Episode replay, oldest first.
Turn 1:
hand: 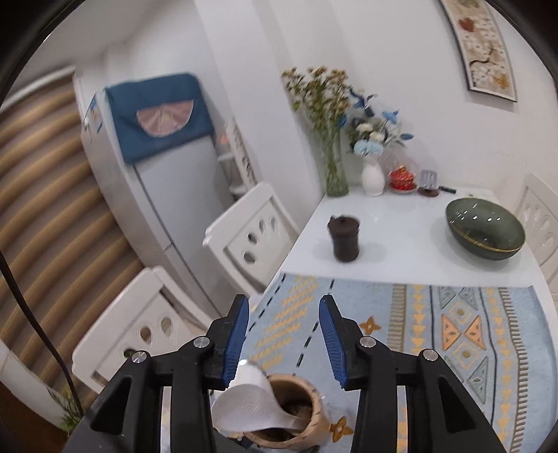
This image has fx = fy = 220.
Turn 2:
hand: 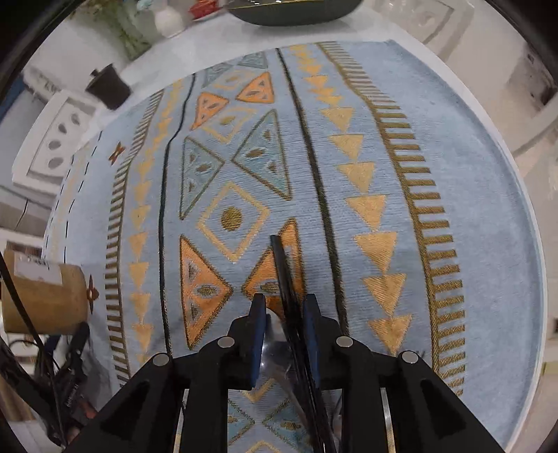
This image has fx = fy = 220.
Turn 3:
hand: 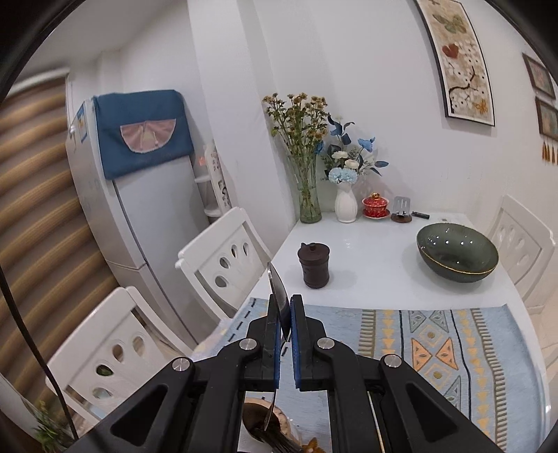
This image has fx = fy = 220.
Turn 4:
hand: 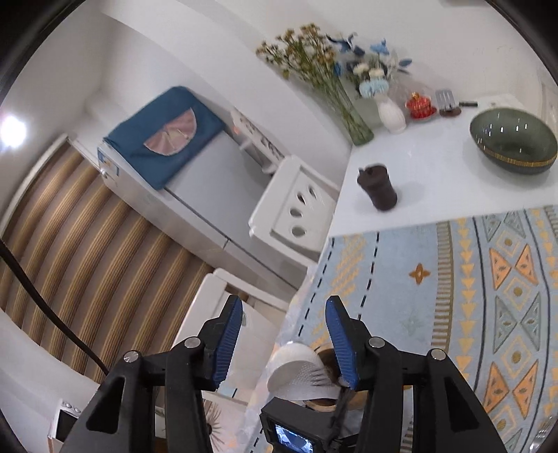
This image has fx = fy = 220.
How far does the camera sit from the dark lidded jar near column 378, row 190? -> Approx. 438 millimeters.
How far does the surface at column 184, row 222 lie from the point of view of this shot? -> Approx. 941 millimeters.
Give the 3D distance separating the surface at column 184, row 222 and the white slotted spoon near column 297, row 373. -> Approx. 909 millimeters.
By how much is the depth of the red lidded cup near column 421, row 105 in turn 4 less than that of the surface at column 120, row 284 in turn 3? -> 578 millimeters.
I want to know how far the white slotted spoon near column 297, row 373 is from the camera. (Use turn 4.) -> Approx. 206 millimeters.
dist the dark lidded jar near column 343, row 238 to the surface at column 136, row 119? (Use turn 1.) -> Approx. 907 millimeters.
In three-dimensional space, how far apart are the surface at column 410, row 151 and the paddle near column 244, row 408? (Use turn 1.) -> Approx. 944 millimeters.
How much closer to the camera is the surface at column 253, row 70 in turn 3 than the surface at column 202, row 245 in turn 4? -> 570 millimeters.
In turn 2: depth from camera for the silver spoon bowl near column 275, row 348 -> Approx. 125 millimeters.
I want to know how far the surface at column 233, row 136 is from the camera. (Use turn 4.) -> Approx. 1057 millimeters.
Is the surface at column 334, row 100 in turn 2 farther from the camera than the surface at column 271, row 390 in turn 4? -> No.
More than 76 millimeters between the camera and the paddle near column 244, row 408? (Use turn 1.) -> Yes.
